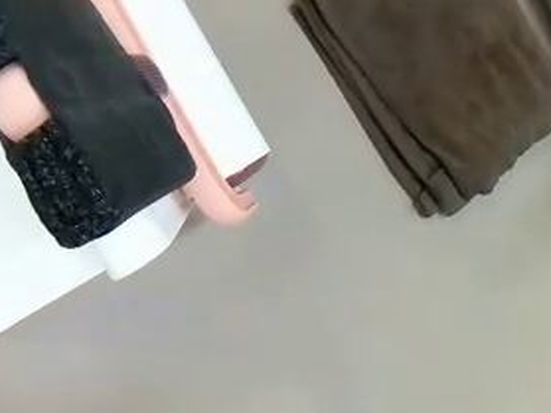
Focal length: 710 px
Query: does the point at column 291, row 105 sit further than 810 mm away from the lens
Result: Nope.
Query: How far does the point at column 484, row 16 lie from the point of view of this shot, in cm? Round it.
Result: 47 cm.
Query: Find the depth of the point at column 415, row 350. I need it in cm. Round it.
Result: 42 cm.
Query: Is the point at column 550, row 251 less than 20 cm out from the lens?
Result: Nope.
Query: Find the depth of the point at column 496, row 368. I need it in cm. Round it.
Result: 45 cm.
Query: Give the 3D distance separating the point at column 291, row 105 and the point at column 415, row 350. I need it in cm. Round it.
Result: 16 cm.
